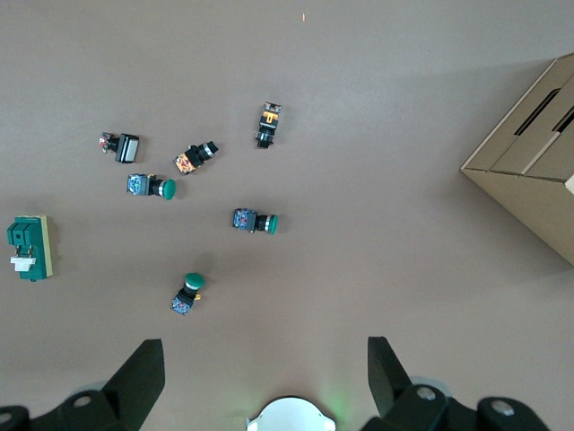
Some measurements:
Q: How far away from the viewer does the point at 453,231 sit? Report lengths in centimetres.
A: 65.9 cm
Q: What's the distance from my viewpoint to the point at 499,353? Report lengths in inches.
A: 27.9 in
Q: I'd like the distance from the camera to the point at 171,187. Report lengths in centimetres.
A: 62.4 cm
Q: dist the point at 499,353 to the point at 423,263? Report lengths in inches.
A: 10.2 in
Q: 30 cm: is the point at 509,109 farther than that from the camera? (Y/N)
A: Y
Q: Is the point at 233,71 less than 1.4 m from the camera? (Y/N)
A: Y
